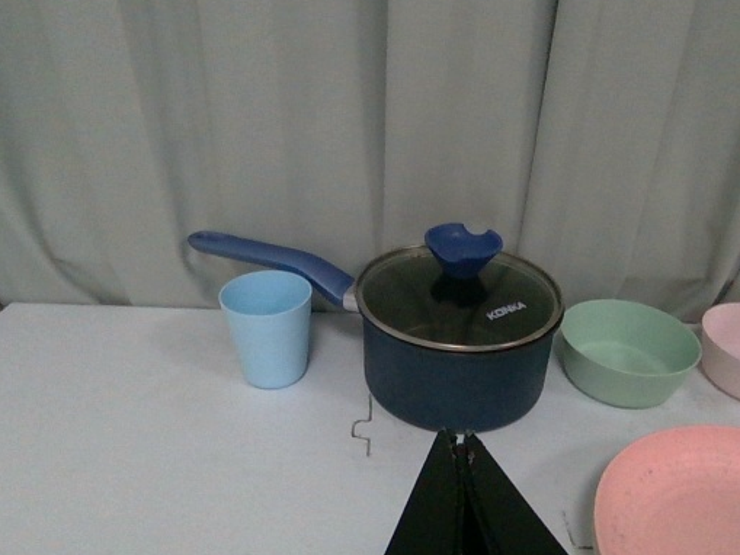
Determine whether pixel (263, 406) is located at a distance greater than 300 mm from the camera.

Yes

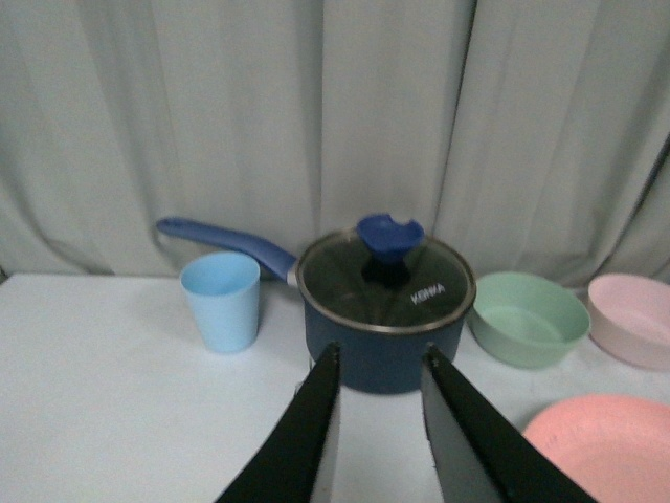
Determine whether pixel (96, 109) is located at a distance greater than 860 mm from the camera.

No

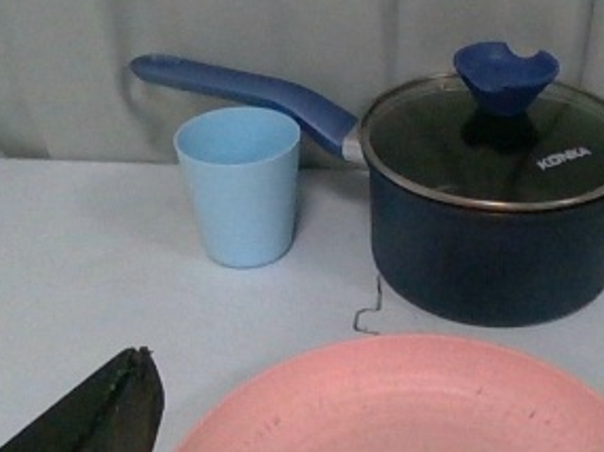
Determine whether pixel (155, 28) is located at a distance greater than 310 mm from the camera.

Yes

